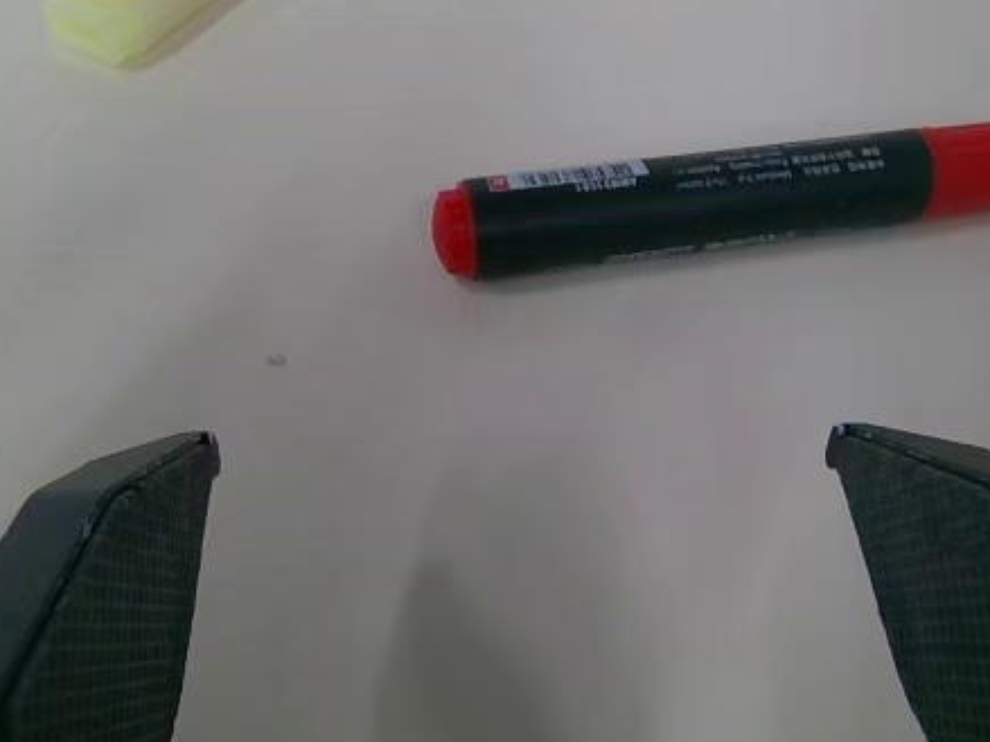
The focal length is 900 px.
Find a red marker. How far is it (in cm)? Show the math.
Location: (526, 222)
Edge pixels: (747, 149), (759, 243)
Size in pixels = √((759 − 747)² + (243 − 149)²) = 95 px
Real size ≈ 1.8 cm
Depth = focal length × real size ÷ size in pixels = 900 × 1.8 ÷ 95 = 17.1 cm
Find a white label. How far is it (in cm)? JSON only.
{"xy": [625, 170], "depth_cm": 16.3}
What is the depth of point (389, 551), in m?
0.13
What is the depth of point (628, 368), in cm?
16.1
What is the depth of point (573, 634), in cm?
12.7
